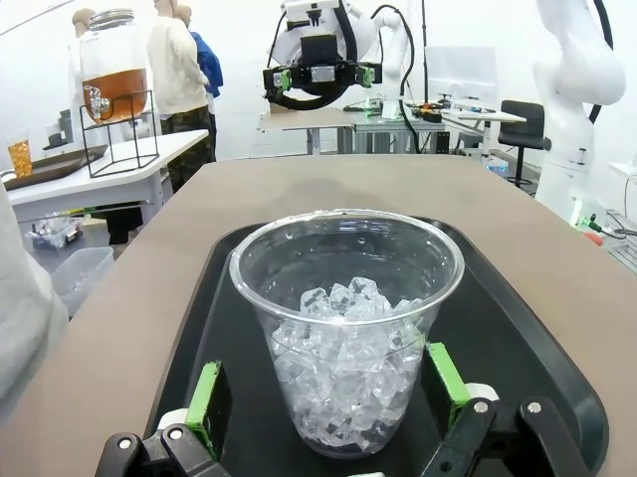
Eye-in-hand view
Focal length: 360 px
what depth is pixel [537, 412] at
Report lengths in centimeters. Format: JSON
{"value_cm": 10.1}

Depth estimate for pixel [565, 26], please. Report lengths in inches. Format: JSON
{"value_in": 17.6}

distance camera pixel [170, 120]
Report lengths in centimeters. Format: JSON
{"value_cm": 186.1}

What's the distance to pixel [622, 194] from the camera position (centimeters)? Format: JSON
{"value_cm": 210.6}

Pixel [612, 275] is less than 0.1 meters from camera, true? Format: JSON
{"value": false}

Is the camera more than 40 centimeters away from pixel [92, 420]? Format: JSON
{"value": false}

